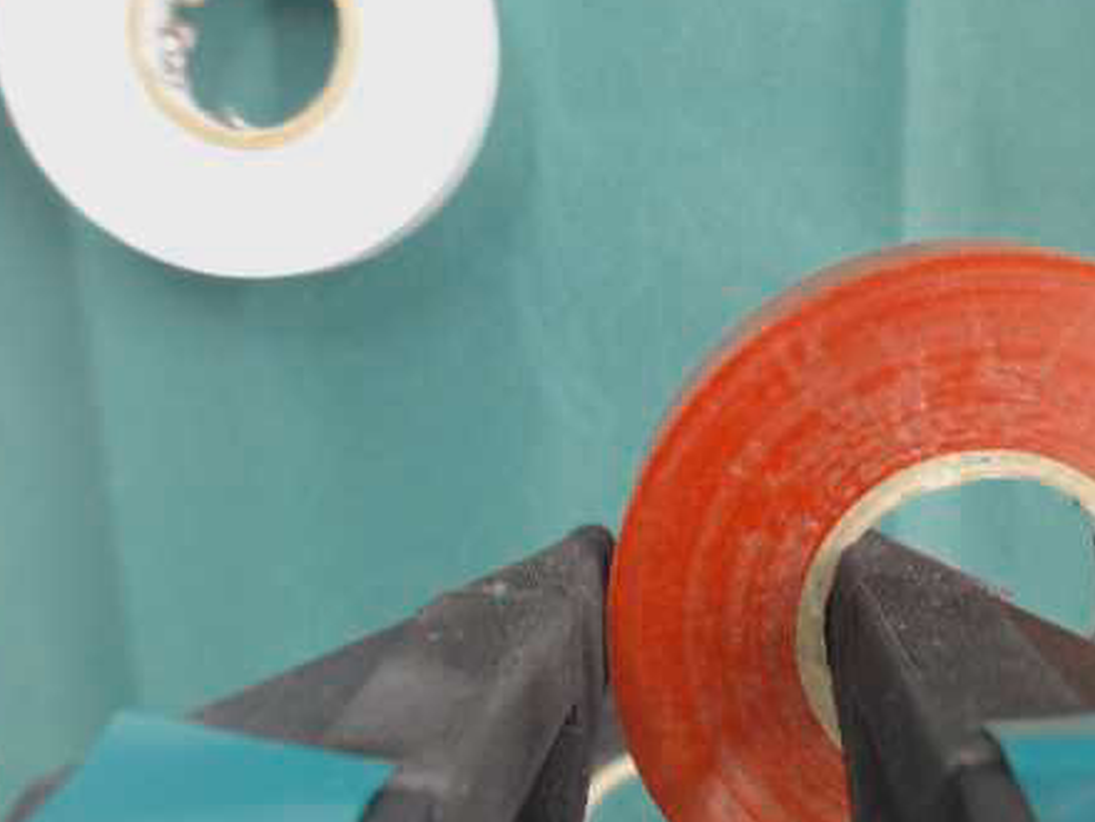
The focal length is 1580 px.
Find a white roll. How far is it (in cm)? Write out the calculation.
Pixel: (215, 195)
Opposite edges: (8, 103), (491, 103)
Apparent size = 491 − 8 = 483 px
Real size ≈ 7.7 cm
Distance from the camera = focal length × real size ÷ apparent size = 1580 × 7.7 ÷ 483 = 25.2 cm
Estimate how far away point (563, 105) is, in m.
0.273
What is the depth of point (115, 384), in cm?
27.7
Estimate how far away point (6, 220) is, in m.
0.272
